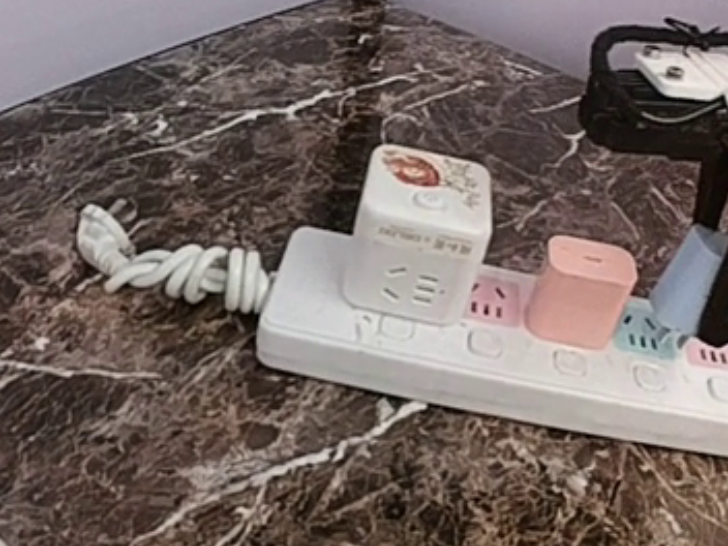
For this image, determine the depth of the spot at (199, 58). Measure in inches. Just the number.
23
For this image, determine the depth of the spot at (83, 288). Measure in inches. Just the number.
14
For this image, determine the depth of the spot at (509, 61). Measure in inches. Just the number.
26
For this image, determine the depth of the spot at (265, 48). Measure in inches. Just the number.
24
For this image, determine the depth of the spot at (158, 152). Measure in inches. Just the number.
18
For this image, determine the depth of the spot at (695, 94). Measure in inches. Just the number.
9
